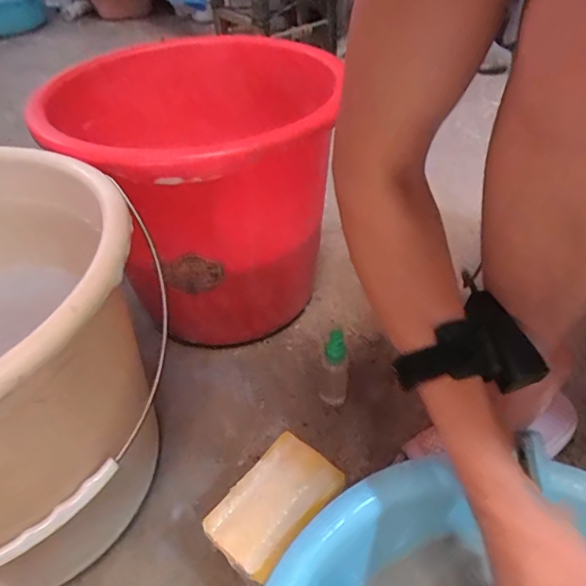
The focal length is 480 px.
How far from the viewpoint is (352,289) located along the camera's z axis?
72.2 cm

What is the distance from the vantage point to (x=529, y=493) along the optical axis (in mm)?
279

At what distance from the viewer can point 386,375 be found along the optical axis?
0.61 meters

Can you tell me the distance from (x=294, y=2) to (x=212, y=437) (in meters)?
1.30

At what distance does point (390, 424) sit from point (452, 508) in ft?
0.55

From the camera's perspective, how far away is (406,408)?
1.869ft

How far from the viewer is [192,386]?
590 mm

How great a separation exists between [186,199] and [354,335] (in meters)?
0.32

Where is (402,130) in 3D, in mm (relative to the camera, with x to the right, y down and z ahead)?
(62, -91, 270)

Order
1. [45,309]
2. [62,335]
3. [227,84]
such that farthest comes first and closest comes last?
[227,84] > [45,309] > [62,335]

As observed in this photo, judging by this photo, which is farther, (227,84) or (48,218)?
(227,84)

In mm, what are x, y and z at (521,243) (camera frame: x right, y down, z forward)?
(132, -29, 277)

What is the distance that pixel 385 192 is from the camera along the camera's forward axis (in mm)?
289

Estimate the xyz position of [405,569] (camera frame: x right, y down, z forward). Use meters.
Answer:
(0.093, 0.228, 0.394)

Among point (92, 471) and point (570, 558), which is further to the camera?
point (92, 471)

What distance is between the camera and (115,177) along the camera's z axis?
408mm

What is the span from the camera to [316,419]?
1.815 feet

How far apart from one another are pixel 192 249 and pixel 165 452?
0.726 feet

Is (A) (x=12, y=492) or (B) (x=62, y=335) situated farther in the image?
(A) (x=12, y=492)

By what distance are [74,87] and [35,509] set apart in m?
0.46

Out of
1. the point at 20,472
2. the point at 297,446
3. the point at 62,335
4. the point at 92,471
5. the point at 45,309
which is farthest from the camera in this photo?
the point at 45,309

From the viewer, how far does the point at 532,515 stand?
0.28 m

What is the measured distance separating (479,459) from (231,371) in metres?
0.38
